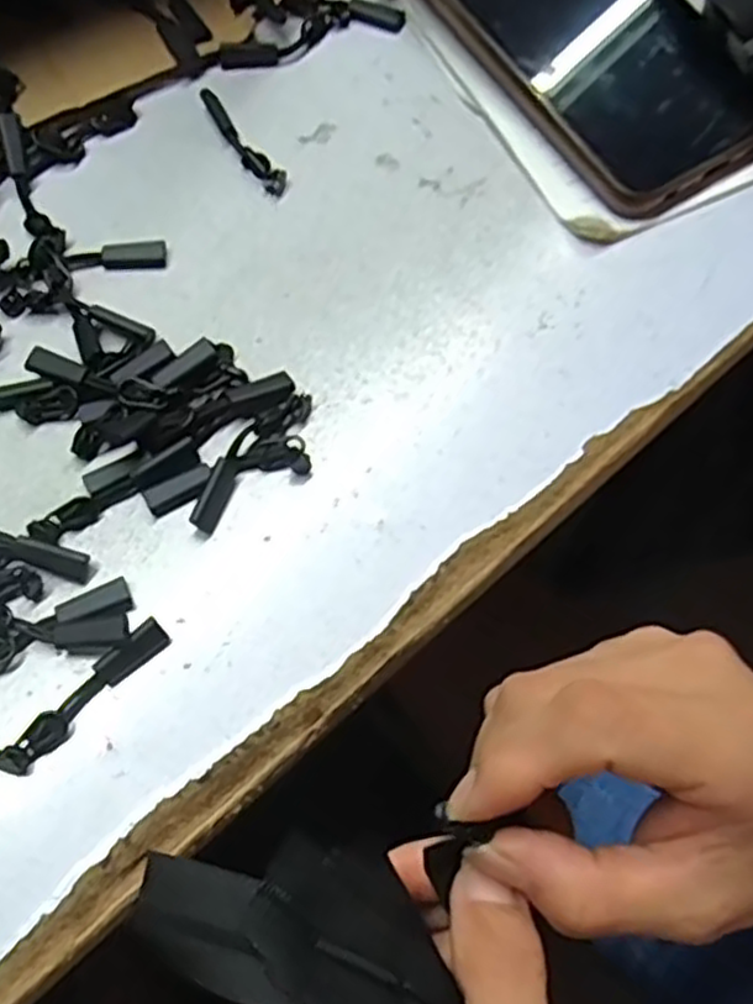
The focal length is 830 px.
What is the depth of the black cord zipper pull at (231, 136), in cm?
32.3
